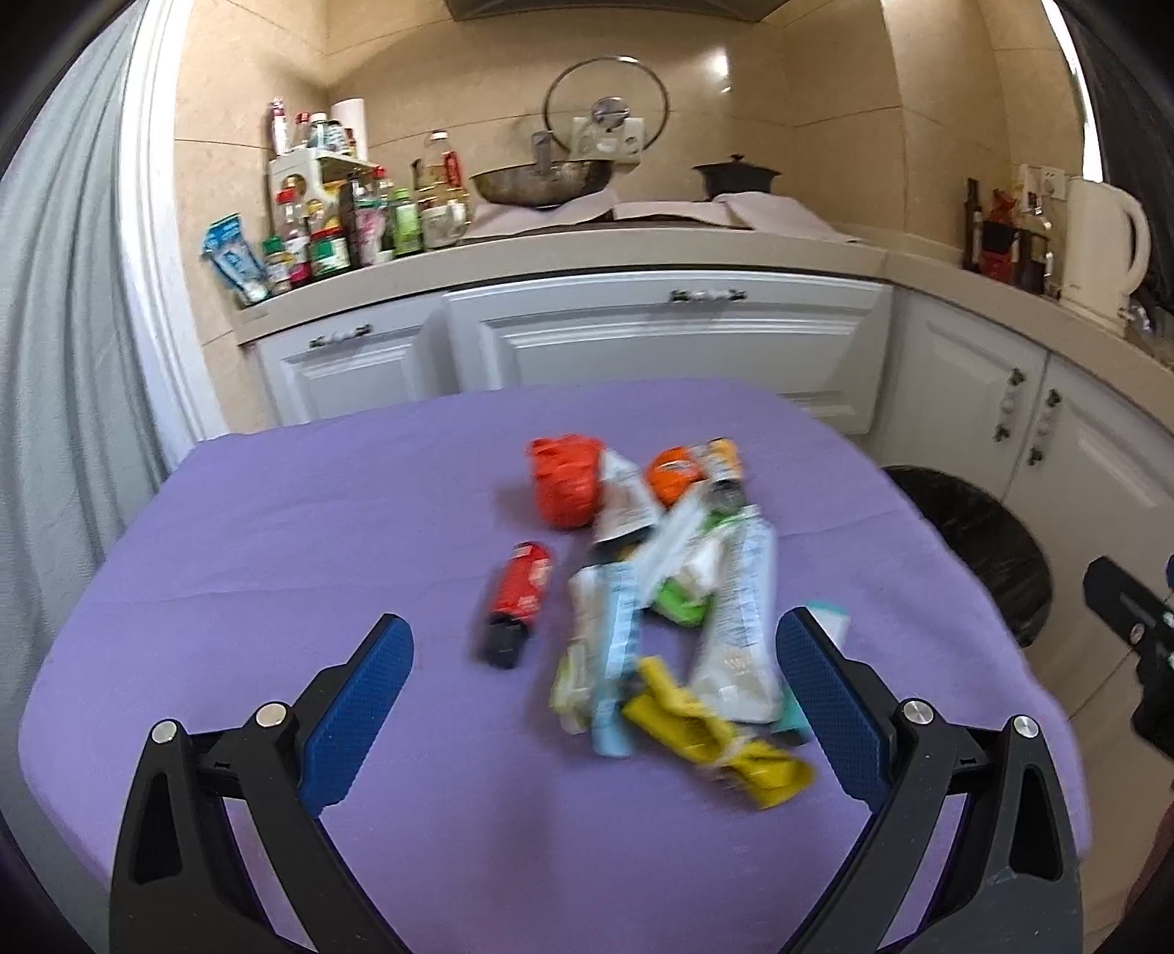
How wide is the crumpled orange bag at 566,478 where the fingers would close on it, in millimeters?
42 mm
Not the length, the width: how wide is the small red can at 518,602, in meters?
0.025 m
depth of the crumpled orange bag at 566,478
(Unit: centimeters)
26.9 cm
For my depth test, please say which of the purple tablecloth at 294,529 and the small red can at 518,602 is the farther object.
The purple tablecloth
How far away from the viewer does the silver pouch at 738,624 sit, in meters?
0.187 m
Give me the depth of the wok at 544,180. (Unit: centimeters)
68.6 cm
